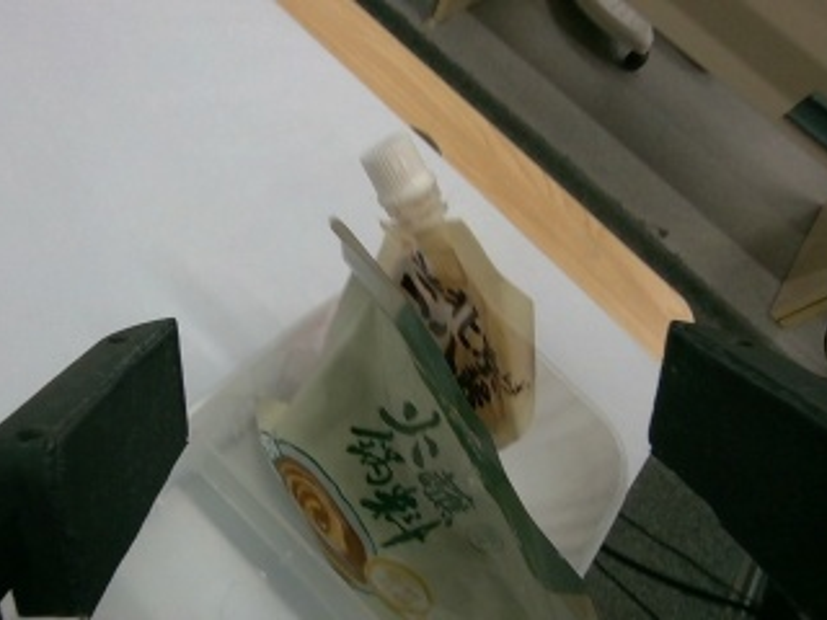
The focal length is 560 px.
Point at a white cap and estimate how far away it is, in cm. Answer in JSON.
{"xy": [401, 176], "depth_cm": 16.6}
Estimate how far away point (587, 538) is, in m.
0.218
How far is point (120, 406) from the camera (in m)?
0.075
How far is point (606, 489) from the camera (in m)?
0.227
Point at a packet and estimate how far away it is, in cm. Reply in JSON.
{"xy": [463, 326], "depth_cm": 19.5}
